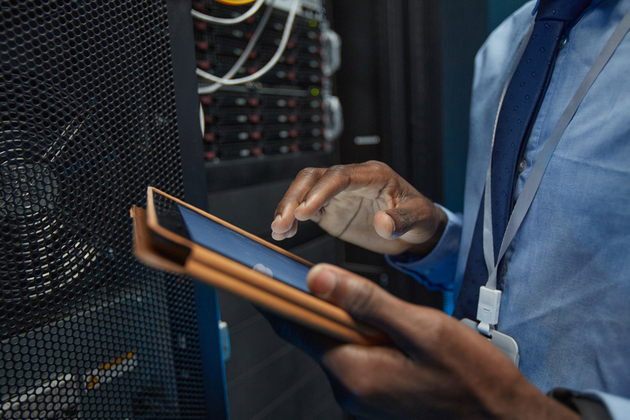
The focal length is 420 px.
1. Depth of the tan leather tablet case at <242, 278> from the viewer (cm)?
29.7
2. What's the depth of the tablet screen at <230, 242> in this frame (cm)?
38.4
3. Which of the spot at <159, 325> or the spot at <57, 293> is the shorter distance from the camera?
spot at <57, 293>
4. Distance, the tablet screen at <230, 242> to the tan leather tablet case at <242, 278> (cm)?
9.3
5. The spot at <30, 300> — depth (cm)?
42.3
6. What distance separates the spot at <615, 186> from the camera (cm)?
52.8
